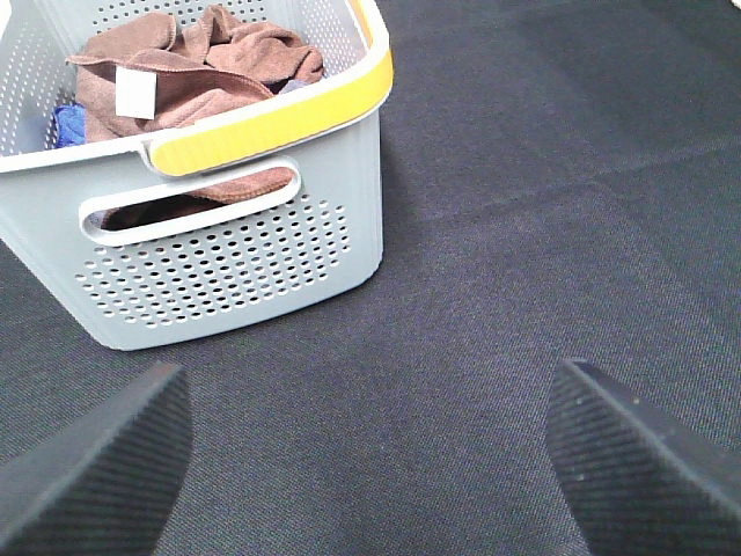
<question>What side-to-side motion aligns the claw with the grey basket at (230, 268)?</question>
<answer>It comes to 8.6 centimetres left.</answer>
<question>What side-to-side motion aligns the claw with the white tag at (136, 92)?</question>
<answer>It comes to 16.2 centimetres left.</answer>
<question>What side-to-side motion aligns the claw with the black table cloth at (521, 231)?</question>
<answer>It comes to 13.2 centimetres right.</answer>
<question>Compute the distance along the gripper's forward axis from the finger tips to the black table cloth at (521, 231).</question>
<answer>Estimated 34.7 centimetres.</answer>
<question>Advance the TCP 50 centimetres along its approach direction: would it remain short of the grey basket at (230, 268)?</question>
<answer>No</answer>
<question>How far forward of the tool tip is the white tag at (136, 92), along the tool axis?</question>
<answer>That'd be 32.8 centimetres.</answer>
